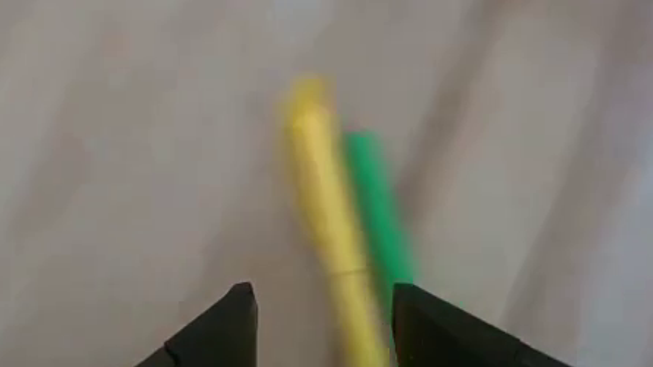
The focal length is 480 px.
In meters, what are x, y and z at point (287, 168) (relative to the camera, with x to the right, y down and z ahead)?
(-0.013, -0.004, 0.150)

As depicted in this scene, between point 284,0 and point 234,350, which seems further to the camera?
point 284,0

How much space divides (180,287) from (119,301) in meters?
0.019

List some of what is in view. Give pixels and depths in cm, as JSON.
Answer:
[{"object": "yellow marker", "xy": [334, 243], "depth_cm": 13.9}]

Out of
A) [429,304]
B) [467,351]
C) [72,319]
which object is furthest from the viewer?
[72,319]

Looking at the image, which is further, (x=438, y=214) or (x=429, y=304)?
(x=438, y=214)

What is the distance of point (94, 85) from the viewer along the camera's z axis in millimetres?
147

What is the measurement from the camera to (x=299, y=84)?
156 millimetres

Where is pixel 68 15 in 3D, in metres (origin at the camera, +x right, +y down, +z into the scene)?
(-0.085, -0.055, 0.151)

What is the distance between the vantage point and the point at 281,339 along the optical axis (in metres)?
0.138

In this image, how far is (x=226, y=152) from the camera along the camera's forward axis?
14.8cm

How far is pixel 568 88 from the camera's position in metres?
0.168

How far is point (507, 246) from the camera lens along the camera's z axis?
0.504ft

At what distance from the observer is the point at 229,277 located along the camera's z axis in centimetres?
14.0

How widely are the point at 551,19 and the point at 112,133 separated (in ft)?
0.495

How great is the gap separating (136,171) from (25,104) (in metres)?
0.042

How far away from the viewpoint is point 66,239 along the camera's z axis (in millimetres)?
136

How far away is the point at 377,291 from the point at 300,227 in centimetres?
3.0
